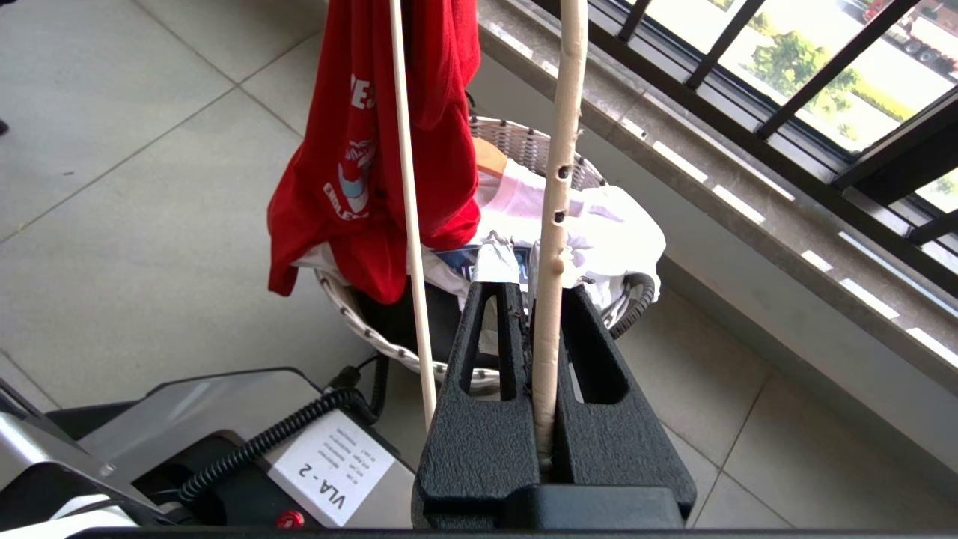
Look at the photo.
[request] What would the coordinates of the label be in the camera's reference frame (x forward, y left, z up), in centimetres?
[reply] [53.8, 16.8, -21.7]
